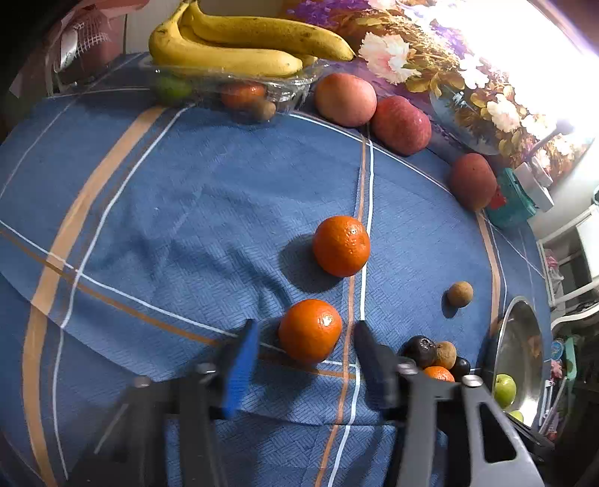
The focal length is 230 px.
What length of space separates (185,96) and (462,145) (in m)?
0.381

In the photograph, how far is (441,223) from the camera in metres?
0.217

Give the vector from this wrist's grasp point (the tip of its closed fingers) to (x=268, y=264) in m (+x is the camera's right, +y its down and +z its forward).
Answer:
(-0.022, -0.034, 0.012)

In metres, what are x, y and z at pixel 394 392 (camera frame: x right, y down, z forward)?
(0.033, 0.046, 0.068)

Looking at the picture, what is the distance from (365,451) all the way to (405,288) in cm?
13.1

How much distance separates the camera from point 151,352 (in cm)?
10.2

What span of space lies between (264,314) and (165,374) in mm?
71

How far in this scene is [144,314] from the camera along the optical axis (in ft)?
0.355

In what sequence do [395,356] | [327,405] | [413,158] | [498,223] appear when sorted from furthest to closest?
[498,223], [413,158], [327,405], [395,356]

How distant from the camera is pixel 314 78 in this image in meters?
0.159

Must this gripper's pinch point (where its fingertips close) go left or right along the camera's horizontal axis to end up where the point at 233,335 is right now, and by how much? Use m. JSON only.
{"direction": "left", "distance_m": 0.039}

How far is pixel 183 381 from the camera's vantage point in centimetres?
6.4

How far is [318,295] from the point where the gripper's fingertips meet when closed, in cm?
2.5

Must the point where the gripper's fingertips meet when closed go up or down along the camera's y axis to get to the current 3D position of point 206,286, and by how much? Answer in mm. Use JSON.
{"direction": "up", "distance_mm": 21}

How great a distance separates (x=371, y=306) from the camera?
6.19 inches

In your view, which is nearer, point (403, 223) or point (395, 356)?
point (395, 356)

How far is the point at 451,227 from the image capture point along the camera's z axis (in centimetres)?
22.1

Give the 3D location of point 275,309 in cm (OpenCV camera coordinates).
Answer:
(-1.6, 2.8, 13.6)

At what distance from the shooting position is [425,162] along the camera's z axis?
10.27 inches

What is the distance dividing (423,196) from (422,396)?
8.76 inches

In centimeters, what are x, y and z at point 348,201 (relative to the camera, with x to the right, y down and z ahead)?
(3.7, -5.1, 18.3)

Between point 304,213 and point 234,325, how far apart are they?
0.301 ft

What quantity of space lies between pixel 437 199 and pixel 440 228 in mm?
44

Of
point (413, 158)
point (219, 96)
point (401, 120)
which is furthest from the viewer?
point (413, 158)

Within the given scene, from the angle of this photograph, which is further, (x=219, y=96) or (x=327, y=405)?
(x=219, y=96)

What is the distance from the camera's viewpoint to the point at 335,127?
218 mm

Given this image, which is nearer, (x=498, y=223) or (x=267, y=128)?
(x=267, y=128)
